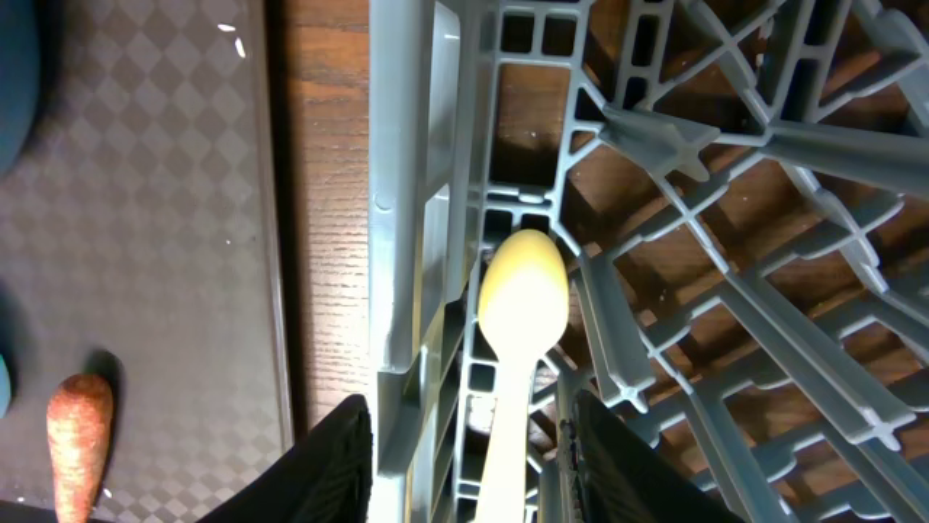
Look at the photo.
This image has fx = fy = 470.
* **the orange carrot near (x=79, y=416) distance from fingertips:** 243 millimeters
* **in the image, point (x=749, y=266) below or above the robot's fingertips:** above
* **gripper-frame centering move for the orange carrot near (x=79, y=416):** left 193 millimeters, down 99 millimeters
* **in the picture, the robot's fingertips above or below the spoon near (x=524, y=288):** below
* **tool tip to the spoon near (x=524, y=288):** 82 millimeters
